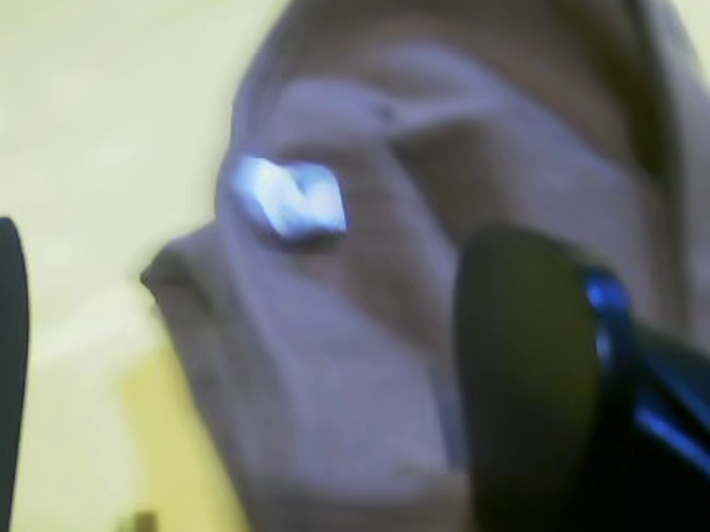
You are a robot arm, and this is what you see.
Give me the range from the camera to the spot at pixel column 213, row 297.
~24.6cm
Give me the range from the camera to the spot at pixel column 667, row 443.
~7.9cm
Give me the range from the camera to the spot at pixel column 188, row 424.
~25.3cm
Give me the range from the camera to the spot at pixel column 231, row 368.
~24.3cm
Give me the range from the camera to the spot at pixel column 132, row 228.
~27.7cm
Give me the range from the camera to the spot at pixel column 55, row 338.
~26.3cm
